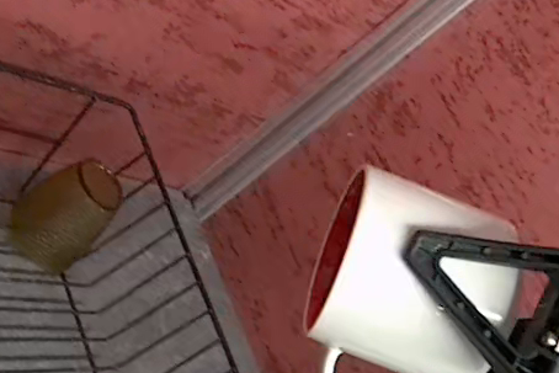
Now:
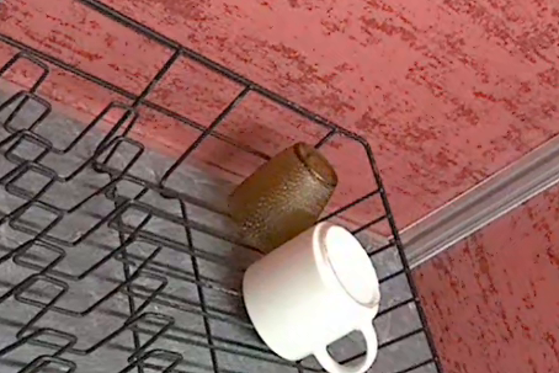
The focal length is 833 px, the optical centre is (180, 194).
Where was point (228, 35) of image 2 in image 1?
out of view
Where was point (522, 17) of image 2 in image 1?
out of view
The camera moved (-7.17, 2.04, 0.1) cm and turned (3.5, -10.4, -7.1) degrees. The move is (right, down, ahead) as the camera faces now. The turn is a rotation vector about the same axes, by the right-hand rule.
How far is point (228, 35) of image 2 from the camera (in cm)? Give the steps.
Same point in image 1: out of view, so can't triangulate
Estimated depth ≈ 68.2 cm
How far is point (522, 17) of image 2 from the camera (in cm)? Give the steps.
Same point in image 1: out of view, so can't triangulate
Estimated depth ≈ 74.0 cm
